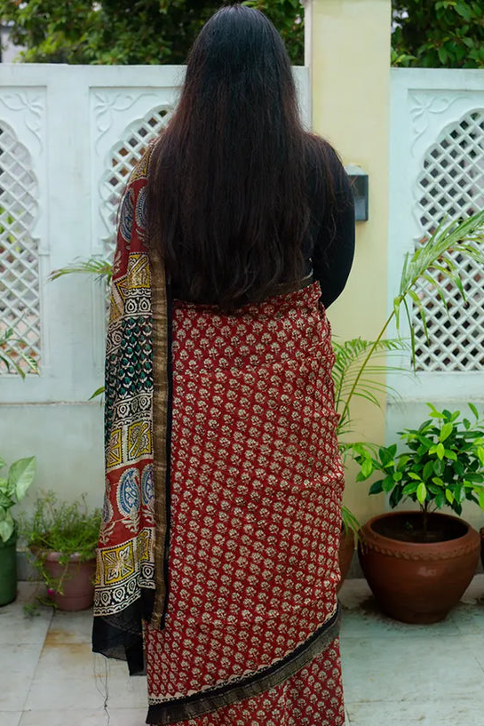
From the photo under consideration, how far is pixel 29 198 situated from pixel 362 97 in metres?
1.27

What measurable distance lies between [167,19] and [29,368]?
3182mm

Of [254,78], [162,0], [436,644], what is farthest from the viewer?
[162,0]

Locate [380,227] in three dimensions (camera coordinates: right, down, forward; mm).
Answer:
(510, -500, 3773)

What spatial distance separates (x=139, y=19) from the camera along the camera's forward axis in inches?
246

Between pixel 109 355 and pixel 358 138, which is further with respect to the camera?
pixel 358 138

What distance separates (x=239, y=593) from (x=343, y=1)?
2.24 m

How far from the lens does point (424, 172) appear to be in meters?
3.82

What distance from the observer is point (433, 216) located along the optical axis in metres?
3.92

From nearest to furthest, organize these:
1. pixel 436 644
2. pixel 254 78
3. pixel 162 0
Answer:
pixel 254 78 < pixel 436 644 < pixel 162 0

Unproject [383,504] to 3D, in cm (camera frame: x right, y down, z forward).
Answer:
(54, 54, 392)

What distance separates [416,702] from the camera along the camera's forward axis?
3.04 m

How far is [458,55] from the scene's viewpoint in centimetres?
485

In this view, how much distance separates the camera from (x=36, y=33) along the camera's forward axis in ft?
22.6

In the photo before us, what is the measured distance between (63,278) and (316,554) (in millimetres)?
1751

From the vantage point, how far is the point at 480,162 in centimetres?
391

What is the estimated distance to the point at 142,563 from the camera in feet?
7.92

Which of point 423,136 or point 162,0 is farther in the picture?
point 162,0

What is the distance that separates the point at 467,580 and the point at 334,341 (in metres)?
0.97

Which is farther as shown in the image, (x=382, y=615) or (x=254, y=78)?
(x=382, y=615)

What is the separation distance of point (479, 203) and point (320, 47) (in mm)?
836

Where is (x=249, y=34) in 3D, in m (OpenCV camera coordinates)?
(0.02, -0.69, 2.14)

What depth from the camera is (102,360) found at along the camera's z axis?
151 inches
